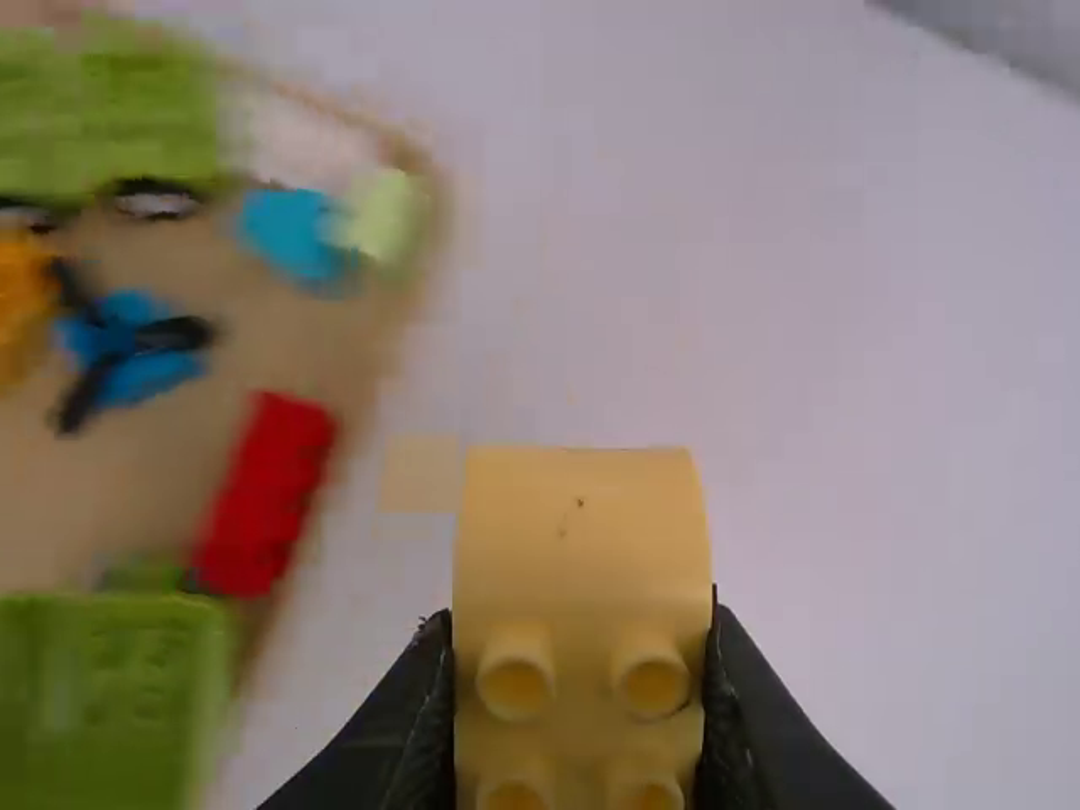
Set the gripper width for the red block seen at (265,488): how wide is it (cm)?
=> 2.9
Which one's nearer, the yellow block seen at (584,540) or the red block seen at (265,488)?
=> yellow block
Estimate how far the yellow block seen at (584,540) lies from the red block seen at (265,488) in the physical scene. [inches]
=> 6.7
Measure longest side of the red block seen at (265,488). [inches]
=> 2.7
